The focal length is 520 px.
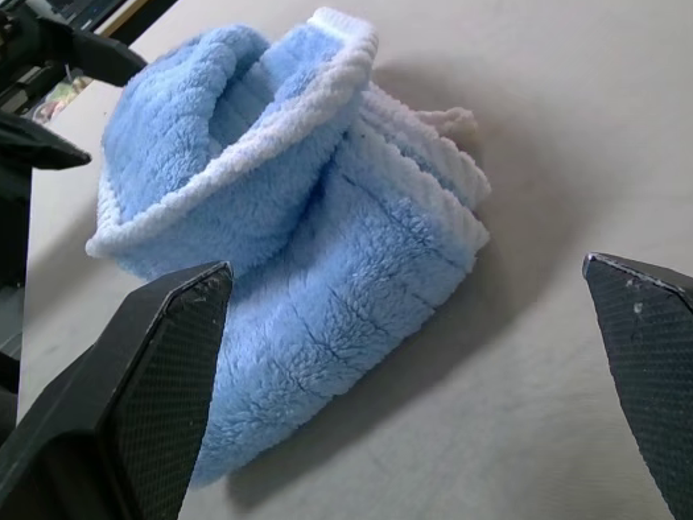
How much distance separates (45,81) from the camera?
279 millimetres

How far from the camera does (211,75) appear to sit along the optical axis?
6.58 inches

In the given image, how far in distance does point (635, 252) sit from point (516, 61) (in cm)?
9.9

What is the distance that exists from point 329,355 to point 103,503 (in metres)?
0.073

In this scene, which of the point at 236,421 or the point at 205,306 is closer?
the point at 205,306

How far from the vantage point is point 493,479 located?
0.116 metres

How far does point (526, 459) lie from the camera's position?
113 mm

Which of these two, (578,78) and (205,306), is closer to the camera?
(205,306)

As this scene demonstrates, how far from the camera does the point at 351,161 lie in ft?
0.433

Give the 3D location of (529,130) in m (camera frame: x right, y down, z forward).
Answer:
(0.060, -0.042, 0.165)

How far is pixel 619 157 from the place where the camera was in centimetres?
14.2

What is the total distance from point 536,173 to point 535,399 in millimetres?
69

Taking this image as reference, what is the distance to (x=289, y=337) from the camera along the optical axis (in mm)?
131

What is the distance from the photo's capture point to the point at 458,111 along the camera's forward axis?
0.173 m

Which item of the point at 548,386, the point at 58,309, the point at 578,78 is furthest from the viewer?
the point at 58,309

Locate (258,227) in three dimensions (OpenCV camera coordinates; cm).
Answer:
(-2.4, -0.9, 14.1)

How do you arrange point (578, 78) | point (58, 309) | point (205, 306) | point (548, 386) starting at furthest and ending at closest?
point (58, 309) → point (578, 78) → point (548, 386) → point (205, 306)

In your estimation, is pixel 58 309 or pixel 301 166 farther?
pixel 58 309

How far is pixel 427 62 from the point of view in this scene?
22.3cm

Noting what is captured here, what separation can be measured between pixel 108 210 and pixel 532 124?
0.457 feet

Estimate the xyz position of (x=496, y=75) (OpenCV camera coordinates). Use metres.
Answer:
(0.057, -0.069, 0.191)

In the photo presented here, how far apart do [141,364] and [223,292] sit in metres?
0.035

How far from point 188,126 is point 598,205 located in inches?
4.70
